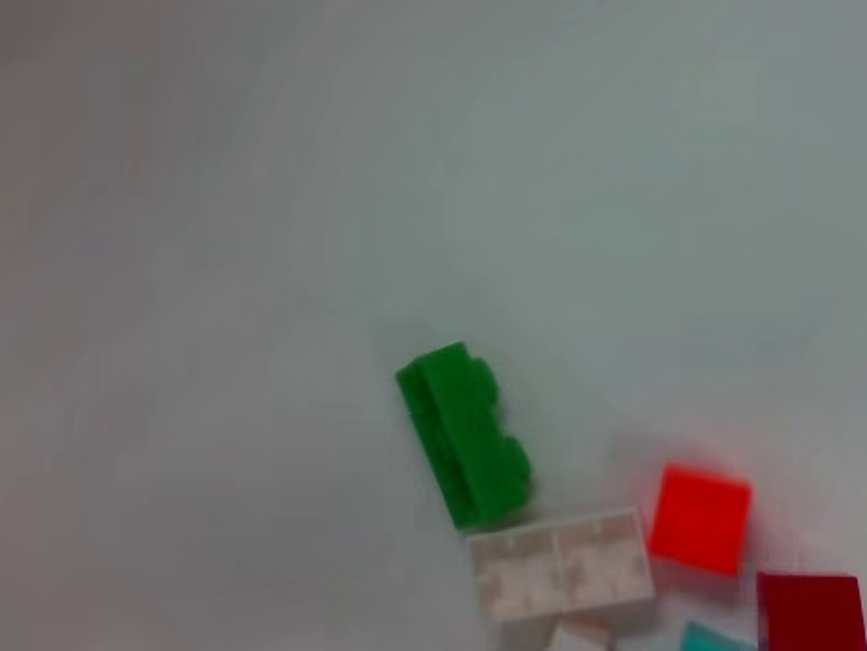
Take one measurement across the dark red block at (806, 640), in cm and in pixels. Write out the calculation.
Physical size ~ 1.7 cm
Opposite edges: (760, 640), (866, 640)
Apparent size = 866 - 760 = 106 px
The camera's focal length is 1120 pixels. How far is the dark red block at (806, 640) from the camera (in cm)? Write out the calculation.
Depth = focal length * physical size / apparent size = 1120 * 1.7 / 106 = 18.0 cm
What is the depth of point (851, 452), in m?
0.201
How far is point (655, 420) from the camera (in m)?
0.206
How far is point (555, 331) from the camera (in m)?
0.209
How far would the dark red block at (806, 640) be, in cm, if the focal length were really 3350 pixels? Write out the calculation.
Depth = focal length * physical size / apparent size = 3350 * 1.7 / 106 = 53.7 cm
